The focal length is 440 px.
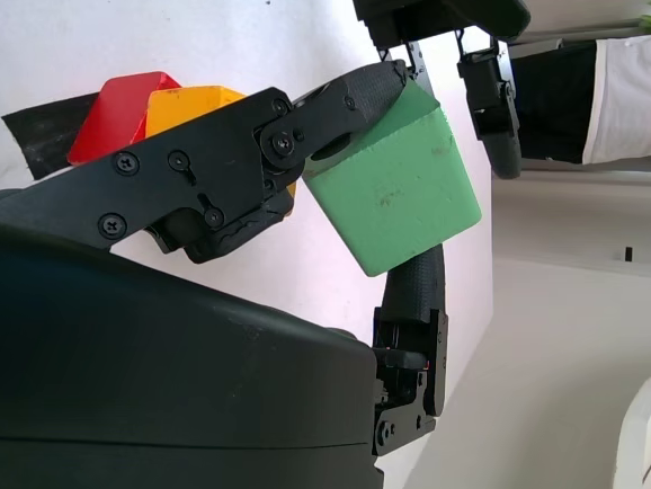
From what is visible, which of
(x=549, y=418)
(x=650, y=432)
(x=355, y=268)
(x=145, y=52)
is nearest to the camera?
(x=145, y=52)

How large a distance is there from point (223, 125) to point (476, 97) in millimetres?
216

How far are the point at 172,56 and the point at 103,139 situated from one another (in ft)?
0.255

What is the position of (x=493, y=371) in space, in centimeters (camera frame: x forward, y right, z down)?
(107.1, 41.2, 31.0)

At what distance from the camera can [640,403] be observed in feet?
2.509

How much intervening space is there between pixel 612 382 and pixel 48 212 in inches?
47.93

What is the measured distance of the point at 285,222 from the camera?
0.353m

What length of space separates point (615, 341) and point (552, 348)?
0.165 meters

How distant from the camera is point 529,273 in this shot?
58.21 inches

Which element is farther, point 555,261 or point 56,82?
point 555,261

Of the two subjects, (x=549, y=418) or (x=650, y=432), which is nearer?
(x=650, y=432)

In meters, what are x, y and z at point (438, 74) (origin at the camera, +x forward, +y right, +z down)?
(0.558, 0.145, -0.218)

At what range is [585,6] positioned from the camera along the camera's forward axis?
2.162 m

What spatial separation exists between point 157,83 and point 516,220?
200.5 centimetres

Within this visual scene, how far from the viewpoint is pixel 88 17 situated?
213 millimetres

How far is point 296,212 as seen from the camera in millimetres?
362

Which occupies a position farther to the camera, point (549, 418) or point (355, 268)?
point (549, 418)

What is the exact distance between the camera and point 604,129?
1075 millimetres

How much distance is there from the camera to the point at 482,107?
0.858ft

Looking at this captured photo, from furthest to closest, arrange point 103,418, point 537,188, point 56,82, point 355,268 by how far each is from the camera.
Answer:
point 537,188 → point 355,268 → point 56,82 → point 103,418

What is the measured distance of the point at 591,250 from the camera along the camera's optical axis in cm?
163.2

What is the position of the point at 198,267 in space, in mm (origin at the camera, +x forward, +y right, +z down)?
(289, -82, 15)

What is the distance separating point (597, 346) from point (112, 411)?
4.308ft
